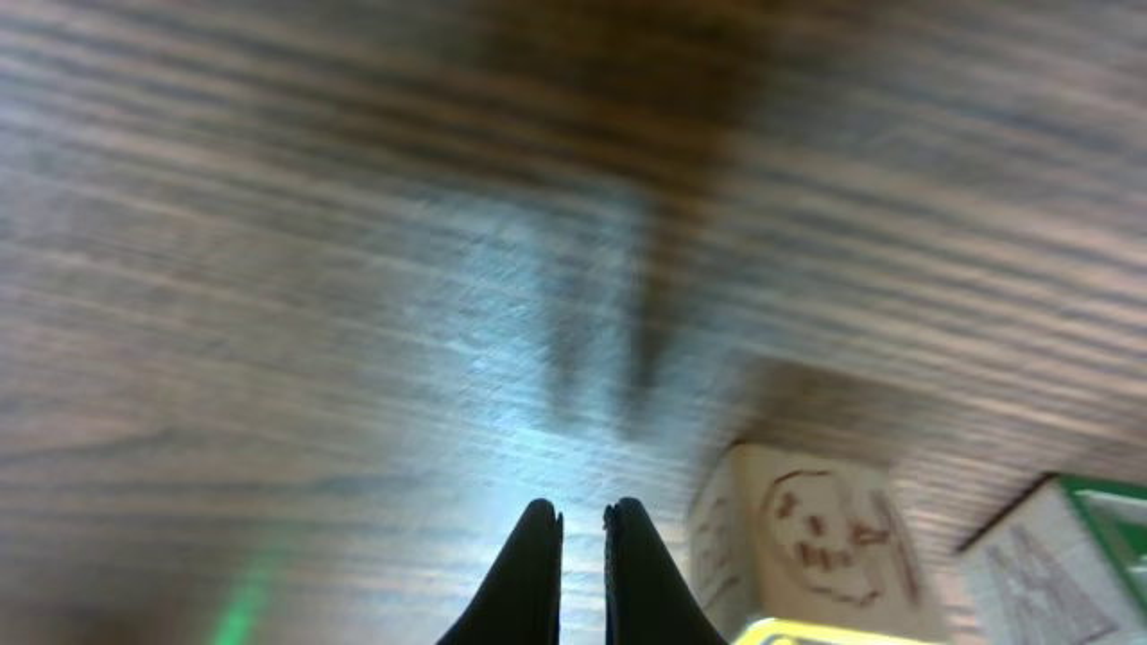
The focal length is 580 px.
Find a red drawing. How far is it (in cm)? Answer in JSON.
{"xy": [834, 549], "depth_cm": 9.3}
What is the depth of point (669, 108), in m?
0.065
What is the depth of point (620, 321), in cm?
8.6
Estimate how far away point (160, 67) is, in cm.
6.7
